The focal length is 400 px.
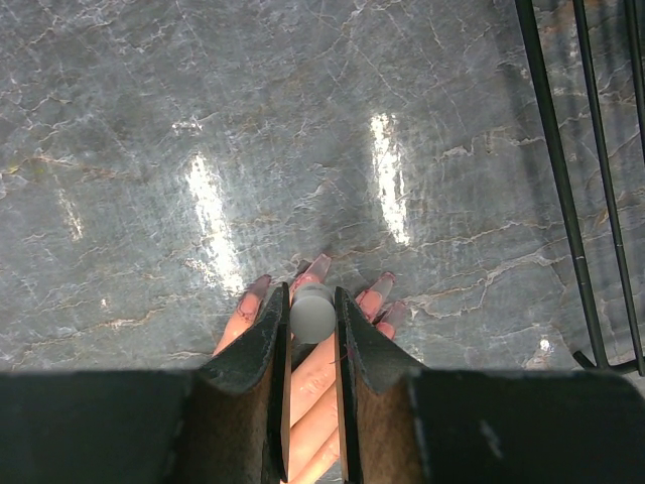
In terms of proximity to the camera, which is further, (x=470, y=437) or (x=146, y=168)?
(x=146, y=168)

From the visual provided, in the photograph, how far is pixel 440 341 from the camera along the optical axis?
205 millimetres

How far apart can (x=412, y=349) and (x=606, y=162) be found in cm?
12.2

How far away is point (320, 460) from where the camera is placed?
209 millimetres

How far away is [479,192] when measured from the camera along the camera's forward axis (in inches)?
6.91

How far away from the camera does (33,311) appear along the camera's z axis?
8.09 inches

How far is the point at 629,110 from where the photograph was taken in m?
0.160

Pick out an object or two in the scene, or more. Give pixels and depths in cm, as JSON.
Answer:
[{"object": "grey round brush cap", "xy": [311, 315], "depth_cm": 12.7}]

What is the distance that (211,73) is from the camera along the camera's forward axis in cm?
16.1

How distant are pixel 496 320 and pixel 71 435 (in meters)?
0.201

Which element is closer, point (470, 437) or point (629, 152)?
point (470, 437)

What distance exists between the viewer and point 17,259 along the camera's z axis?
195 mm

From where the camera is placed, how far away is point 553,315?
0.647 feet

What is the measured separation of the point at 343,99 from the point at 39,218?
153mm

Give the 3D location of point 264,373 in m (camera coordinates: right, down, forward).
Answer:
(-0.011, 0.025, 0.074)

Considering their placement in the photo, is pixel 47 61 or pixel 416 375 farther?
pixel 47 61

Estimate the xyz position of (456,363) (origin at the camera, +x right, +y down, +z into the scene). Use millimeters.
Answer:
(72, 64, 209)

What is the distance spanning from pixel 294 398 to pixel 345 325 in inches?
3.84
